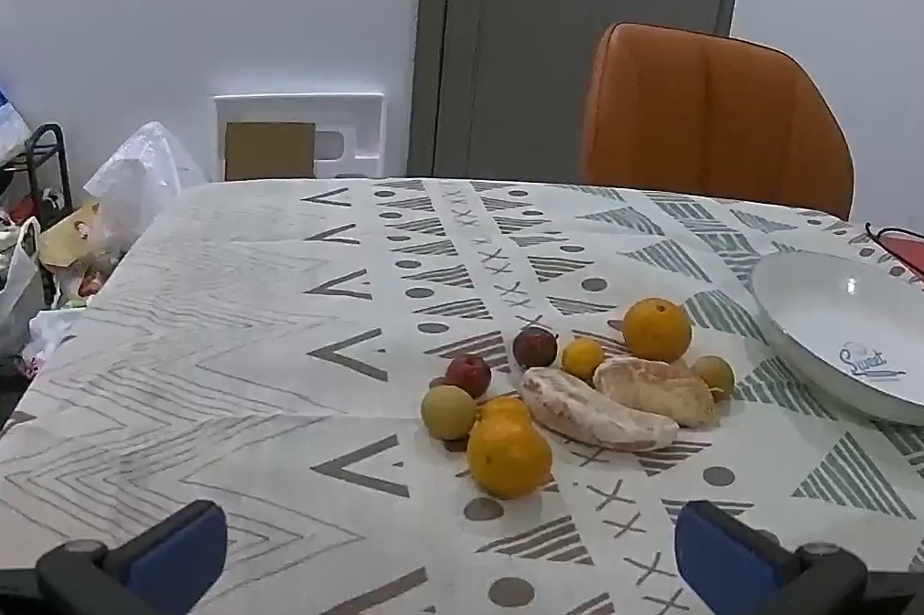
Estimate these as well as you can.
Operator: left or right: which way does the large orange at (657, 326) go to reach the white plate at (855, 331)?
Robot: right
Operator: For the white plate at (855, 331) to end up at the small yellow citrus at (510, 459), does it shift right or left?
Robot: left
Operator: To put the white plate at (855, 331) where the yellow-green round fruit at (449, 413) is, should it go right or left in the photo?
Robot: left
